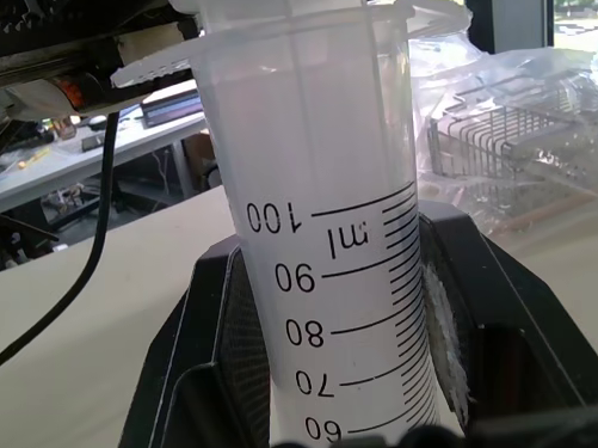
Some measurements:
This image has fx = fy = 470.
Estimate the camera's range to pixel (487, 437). 62 millimeters
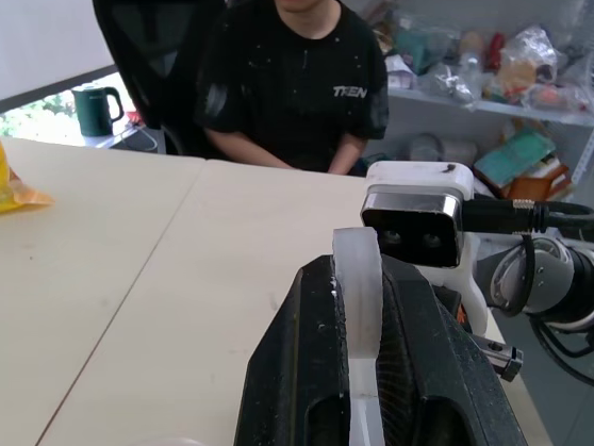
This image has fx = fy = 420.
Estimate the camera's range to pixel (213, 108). 1011 millimeters
